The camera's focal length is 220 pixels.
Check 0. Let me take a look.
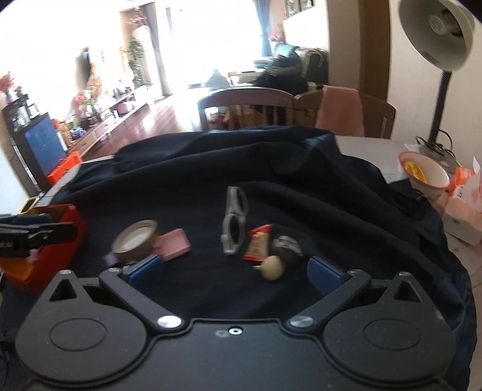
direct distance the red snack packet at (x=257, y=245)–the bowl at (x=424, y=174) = 0.346 meters
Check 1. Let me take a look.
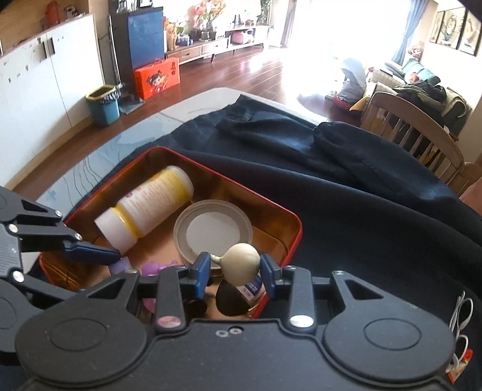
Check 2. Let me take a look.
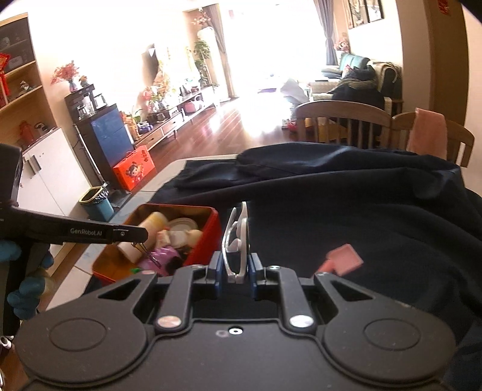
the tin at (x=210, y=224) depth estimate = 0.357 meters
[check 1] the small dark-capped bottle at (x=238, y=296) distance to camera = 0.185 meters
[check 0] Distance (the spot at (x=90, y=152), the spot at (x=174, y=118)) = 1.376 meters
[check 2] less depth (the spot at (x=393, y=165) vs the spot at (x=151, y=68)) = the spot at (x=393, y=165)
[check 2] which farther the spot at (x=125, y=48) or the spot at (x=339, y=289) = the spot at (x=125, y=48)
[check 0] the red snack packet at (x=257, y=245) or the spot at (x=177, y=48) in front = the red snack packet at (x=257, y=245)
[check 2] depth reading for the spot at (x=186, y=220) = 0.412 meters
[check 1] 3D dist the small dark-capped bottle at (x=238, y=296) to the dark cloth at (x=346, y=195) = 0.161 meters
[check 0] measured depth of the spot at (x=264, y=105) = 0.927 meters
